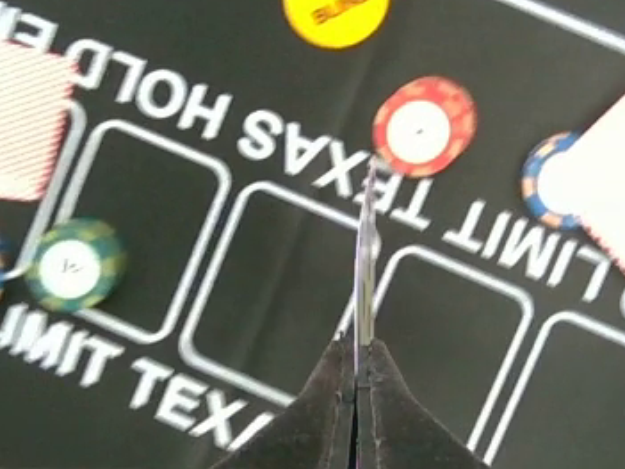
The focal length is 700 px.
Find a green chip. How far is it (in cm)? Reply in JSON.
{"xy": [81, 257], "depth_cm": 32.6}
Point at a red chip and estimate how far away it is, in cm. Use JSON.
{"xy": [428, 123], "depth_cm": 31.2}
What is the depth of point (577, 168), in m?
0.311
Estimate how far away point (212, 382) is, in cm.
34.1
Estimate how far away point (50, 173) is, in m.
0.342
